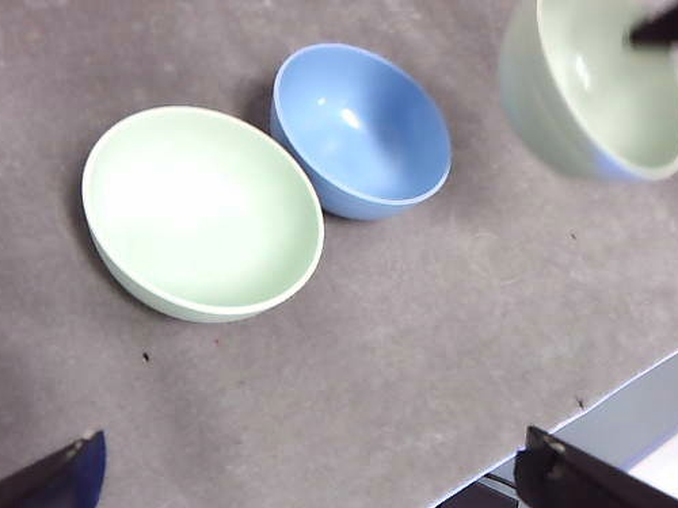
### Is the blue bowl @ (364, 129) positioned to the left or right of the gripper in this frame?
right

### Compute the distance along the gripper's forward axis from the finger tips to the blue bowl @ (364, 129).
~15.4 in

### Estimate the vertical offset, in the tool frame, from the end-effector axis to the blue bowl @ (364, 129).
1.9 in up

